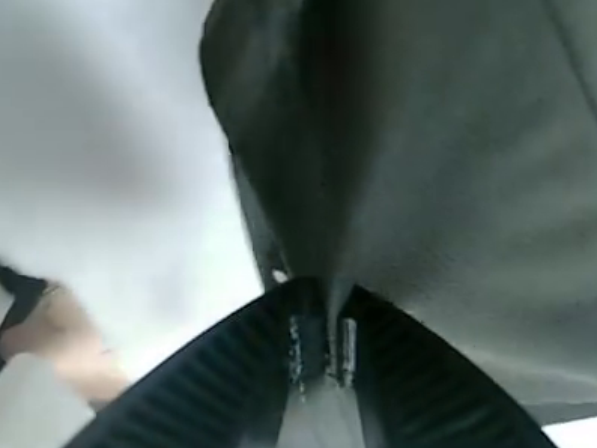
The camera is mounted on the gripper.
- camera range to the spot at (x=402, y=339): 4.6 in.
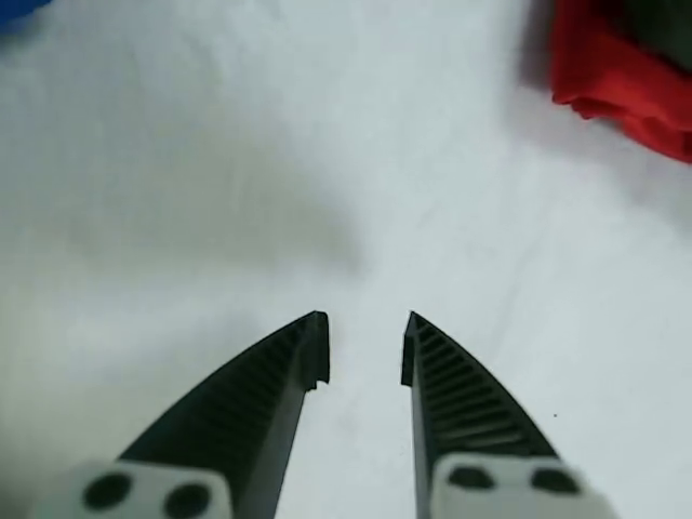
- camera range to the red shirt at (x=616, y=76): 4.6 in.
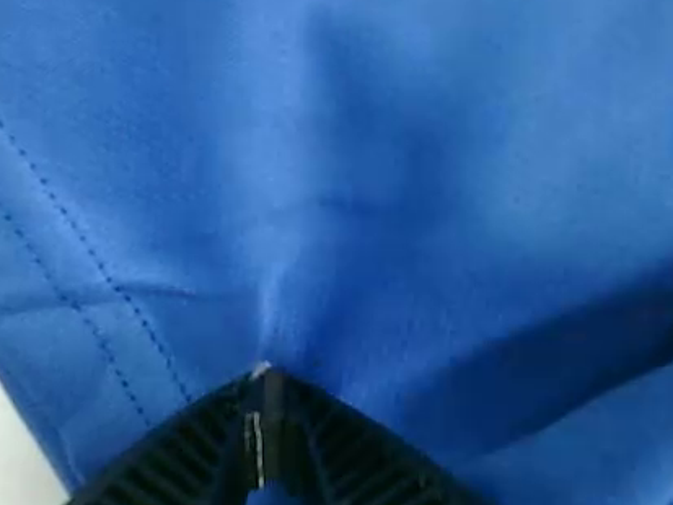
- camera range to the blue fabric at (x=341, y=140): 4.7 in.
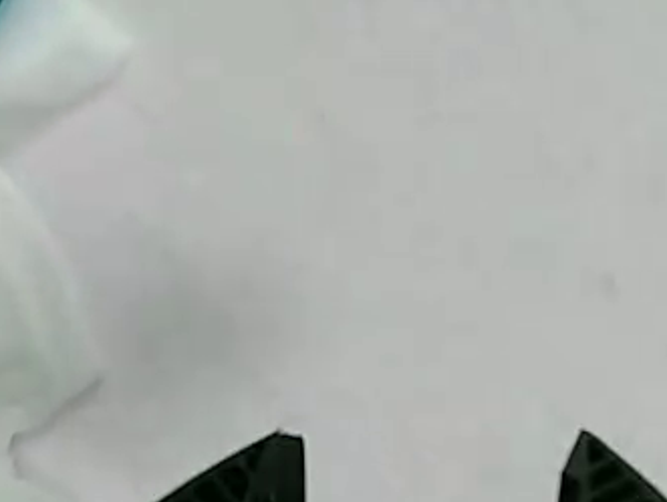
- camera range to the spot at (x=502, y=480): 7.9 in.
